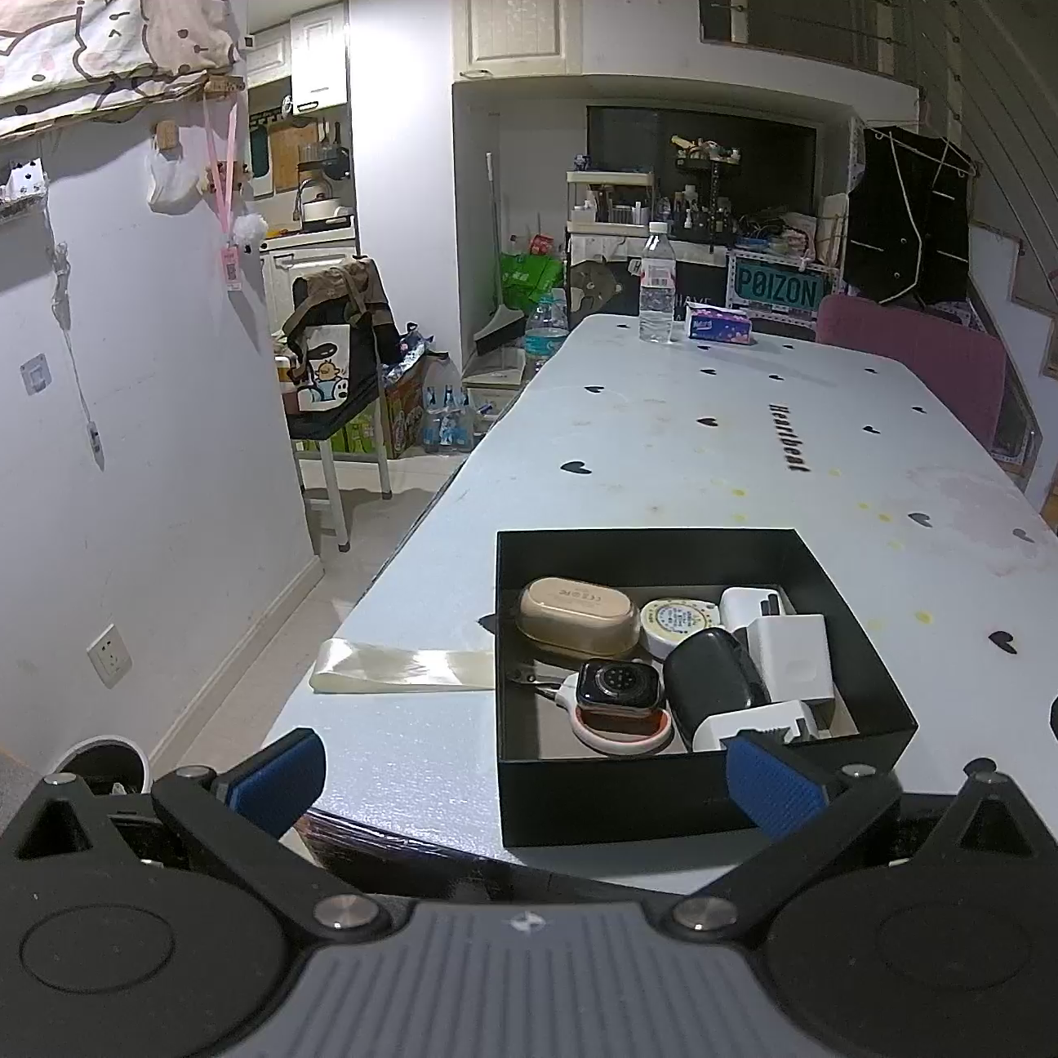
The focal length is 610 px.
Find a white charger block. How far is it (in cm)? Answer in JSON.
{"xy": [793, 659], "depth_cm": 31.7}
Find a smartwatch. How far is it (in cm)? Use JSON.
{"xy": [620, 687], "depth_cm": 32.5}
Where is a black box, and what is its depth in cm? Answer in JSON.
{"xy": [691, 802], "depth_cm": 25.4}
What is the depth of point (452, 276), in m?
2.074
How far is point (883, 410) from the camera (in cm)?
78.5
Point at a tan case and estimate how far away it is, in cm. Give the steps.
Pixel: (579, 618)
Opposite edges: (518, 609), (639, 633)
Size in pixels = √((639 - 518)² + (633 - 609)²) = 123 px
True size ≈ 7.3 cm
Distance = focal length × true size / size in pixels = 610 × 7.3 / 123 = 36.2 cm
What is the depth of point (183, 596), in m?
1.142
